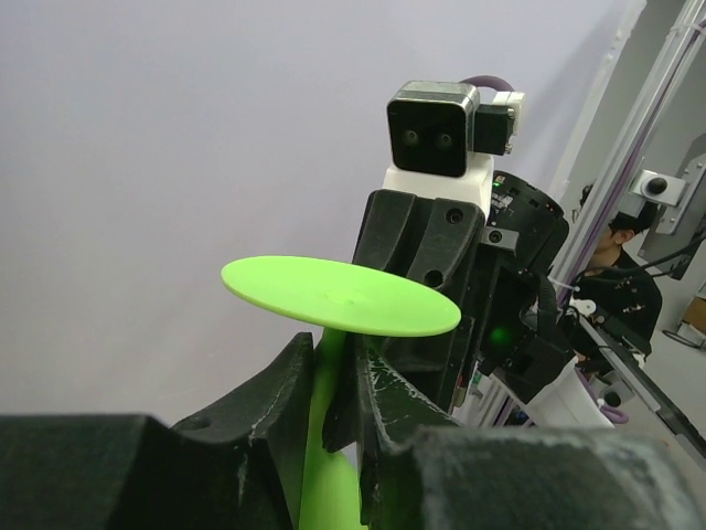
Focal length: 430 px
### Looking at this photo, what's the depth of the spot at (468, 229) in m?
0.187

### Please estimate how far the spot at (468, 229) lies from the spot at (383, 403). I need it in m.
0.120

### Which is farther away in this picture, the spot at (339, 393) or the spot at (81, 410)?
spot at (81, 410)

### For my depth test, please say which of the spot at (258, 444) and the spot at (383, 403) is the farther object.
spot at (383, 403)

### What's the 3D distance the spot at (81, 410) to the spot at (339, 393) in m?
0.657

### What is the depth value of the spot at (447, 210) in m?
0.193

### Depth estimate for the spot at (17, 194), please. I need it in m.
0.524

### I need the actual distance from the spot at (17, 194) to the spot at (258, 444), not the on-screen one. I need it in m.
0.630

